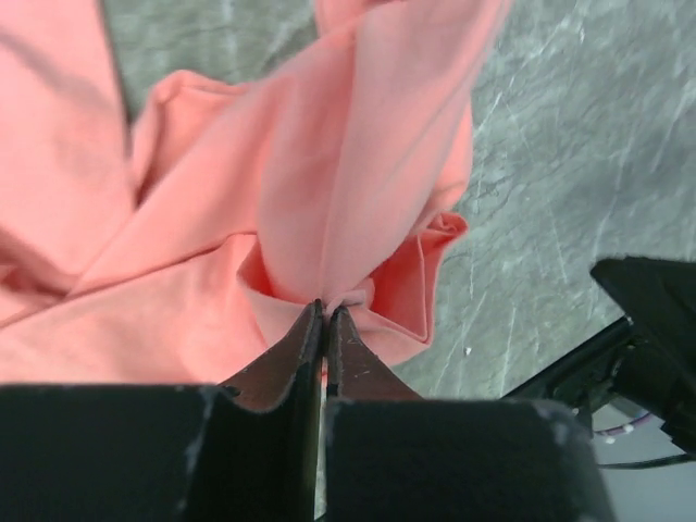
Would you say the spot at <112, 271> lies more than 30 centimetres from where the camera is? no
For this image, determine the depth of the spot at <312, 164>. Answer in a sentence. Measured from the camera, the spot at <312, 164> is 22.1 centimetres away.
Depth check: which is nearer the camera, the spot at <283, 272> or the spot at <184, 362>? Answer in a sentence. Of the spot at <283, 272> and the spot at <184, 362>, the shallower in depth is the spot at <283, 272>.
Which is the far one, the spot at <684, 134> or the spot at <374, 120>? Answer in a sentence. Comparing how far the spot at <684, 134> and the spot at <374, 120> are from the camera, the farther is the spot at <684, 134>.
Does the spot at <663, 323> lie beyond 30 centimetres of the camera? no
